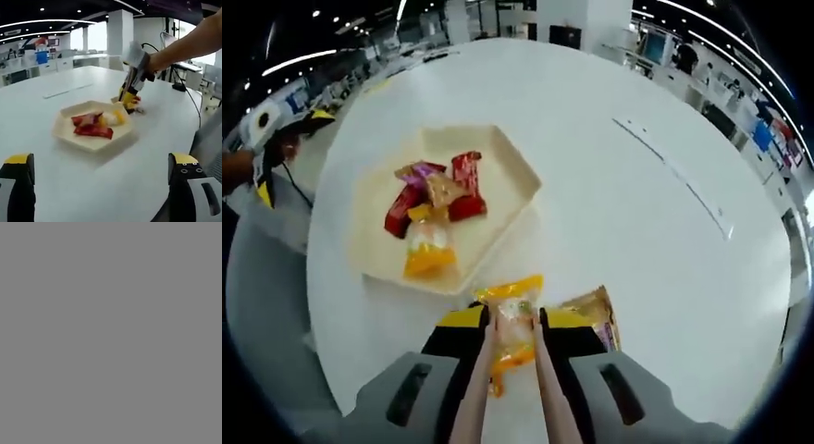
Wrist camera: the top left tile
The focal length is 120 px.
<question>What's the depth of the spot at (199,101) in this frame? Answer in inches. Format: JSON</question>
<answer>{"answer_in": 20}</answer>
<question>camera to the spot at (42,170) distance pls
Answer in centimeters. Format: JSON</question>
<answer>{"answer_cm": 19}</answer>
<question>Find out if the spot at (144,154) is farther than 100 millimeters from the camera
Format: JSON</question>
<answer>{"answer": true}</answer>
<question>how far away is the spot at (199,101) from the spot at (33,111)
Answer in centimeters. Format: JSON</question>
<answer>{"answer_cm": 79}</answer>
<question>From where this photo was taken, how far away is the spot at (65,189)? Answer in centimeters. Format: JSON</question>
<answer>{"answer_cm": 17}</answer>
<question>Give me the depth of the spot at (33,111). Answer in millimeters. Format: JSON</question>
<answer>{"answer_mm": 394}</answer>
